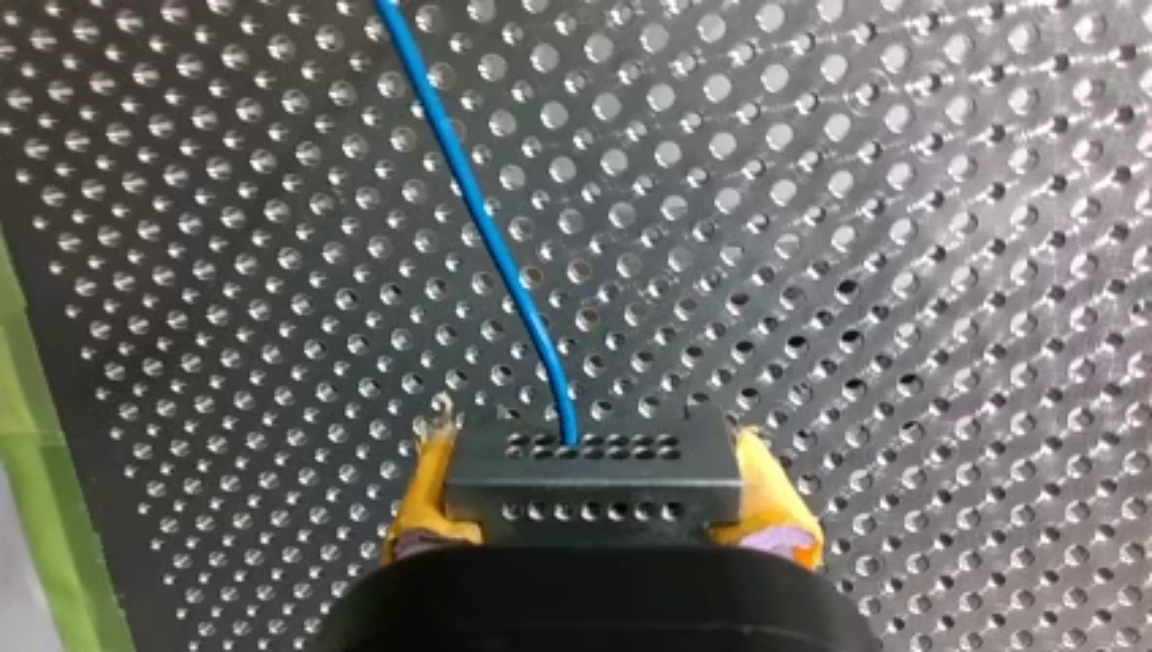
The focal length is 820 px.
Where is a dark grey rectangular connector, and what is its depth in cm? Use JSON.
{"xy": [637, 487], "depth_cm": 11.2}
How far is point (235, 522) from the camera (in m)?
0.39
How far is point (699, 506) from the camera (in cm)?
11.2
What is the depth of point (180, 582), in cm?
40.8
